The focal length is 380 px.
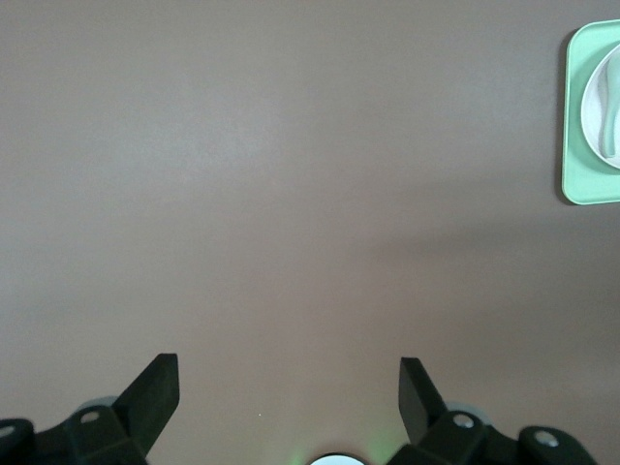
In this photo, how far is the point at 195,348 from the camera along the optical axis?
0.67 metres

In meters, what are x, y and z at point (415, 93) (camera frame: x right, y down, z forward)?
(0.157, -0.221, 0.576)

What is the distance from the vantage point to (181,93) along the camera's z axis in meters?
0.59

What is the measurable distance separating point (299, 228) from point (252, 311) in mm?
170

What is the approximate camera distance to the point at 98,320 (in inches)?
26.33

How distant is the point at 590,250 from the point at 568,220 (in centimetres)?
6.5

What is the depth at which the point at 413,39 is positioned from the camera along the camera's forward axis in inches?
22.11

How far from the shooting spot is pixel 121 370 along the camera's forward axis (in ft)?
2.25

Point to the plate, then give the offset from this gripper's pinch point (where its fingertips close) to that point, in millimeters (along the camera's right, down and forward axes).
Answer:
[596, 98], offset (436, -270, 395)

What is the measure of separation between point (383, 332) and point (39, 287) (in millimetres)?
613

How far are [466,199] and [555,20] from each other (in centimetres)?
28.6

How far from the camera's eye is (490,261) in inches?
24.42

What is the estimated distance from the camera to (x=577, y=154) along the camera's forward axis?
579 millimetres

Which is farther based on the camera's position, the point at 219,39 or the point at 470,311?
the point at 470,311

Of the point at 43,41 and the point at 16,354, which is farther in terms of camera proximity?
the point at 16,354

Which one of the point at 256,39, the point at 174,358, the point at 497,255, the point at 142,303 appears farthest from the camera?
the point at 142,303

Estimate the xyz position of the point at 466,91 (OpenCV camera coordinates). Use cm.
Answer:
(23.5, -22.3, 57.3)

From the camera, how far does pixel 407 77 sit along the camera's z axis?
0.57 m
